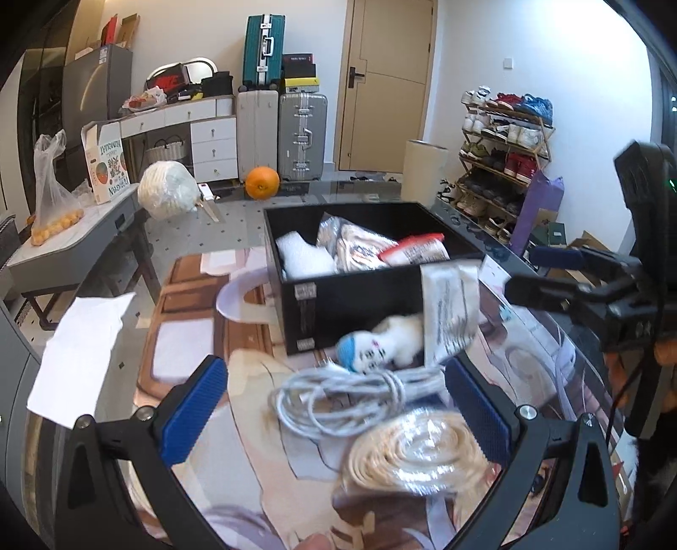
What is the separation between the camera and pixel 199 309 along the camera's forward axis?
220 millimetres

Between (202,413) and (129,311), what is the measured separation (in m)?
0.207

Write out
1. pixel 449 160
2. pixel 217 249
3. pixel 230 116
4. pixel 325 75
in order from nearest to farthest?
pixel 217 249
pixel 230 116
pixel 325 75
pixel 449 160

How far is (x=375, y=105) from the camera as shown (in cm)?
201.4

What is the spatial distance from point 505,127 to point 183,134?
7.337 ft

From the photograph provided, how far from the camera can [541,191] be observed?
39.95 inches

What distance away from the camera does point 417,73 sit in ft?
6.055

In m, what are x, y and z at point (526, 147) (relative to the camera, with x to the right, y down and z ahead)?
(1.070, -0.760, 1.032)

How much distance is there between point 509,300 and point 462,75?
8.328 ft

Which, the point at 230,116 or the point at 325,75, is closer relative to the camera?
the point at 230,116

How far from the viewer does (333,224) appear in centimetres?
25.3

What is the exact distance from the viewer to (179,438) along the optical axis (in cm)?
6.1

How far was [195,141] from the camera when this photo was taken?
4.765 feet

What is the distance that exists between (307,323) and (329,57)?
2439mm

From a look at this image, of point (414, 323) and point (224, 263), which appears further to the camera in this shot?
point (224, 263)

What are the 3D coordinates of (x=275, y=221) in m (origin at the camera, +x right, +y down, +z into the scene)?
(-0.059, -0.058, 0.241)

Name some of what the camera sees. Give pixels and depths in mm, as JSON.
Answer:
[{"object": "blue cap", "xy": [347, 350], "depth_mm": 167}]

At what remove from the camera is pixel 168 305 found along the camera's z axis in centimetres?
21.9
